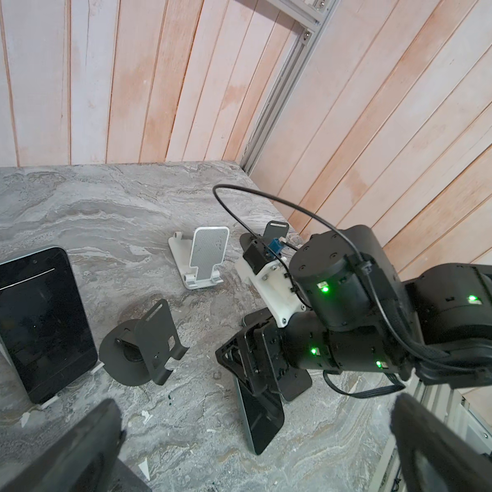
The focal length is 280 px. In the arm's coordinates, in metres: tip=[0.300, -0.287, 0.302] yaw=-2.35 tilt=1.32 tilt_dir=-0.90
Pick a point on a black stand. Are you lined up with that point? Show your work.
Black stand: pixel (139, 345)
Spot straight below the gripper: below the image
Error right in the image ≈ -0.040 m
Error up in the image ≈ 0.128 m
Image right, in the arm's axes = (cos(yaw), sin(yaw)) = (cos(-2.35), sin(-2.35)) = (-0.703, -0.711)
Image up, in the arm's axes = (-sin(yaw), cos(yaw)) = (0.711, -0.703)
Move = error right · image right + error up · image up = -0.040 · (-0.703, -0.711) + 0.128 · (0.711, -0.703) = (0.119, -0.062) m
New position = tip + move = (0.300, -0.287) + (0.119, -0.062) = (0.419, -0.349) m
Length of the move = √(0.119² + (-0.062)²) = 0.134 m
Lined up (within 0.02 m)? 0.134 ≥ 0.02, so no
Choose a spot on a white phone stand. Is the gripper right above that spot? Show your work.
White phone stand: pixel (199, 251)
Spot straight below the gripper: below the image
Error right in the image ≈ 0.005 m
Error up in the image ≈ 0.299 m
Image right, in the arm's axes = (cos(yaw), sin(yaw)) = (cos(-2.35), sin(-2.35)) = (-0.703, -0.711)
Image up, in the arm's axes = (-sin(yaw), cos(yaw)) = (0.711, -0.703)
Move = error right · image right + error up · image up = 0.005 · (-0.703, -0.711) + 0.299 · (0.711, -0.703) = (0.209, -0.214) m
New position = tip + move = (0.300, -0.287) + (0.209, -0.214) = (0.509, -0.501) m
Length of the move = √(0.209² + (-0.214)²) = 0.299 m
Lined up (within 0.02 m)? 0.299 ≥ 0.02, so no
